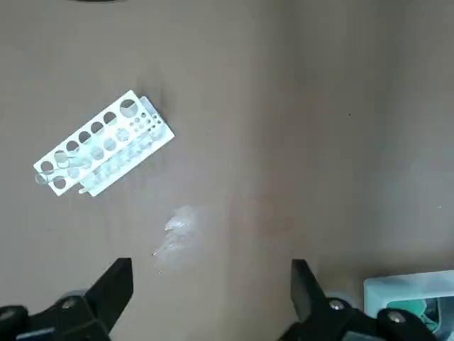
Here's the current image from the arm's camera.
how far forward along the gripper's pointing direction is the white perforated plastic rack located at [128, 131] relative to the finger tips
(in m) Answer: 0.325 m.
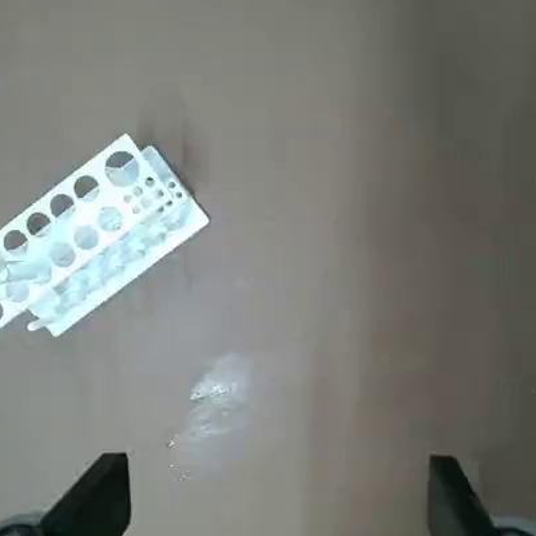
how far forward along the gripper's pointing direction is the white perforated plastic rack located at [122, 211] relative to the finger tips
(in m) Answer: 0.322 m.
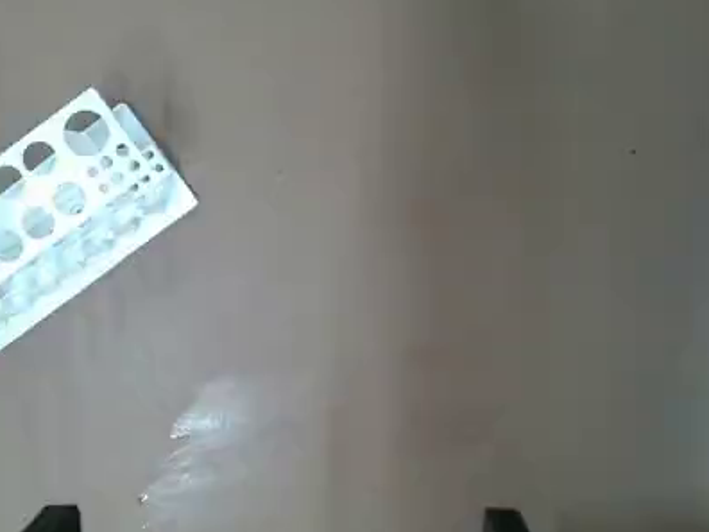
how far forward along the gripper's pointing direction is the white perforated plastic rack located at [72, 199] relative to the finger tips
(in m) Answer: 0.333 m.
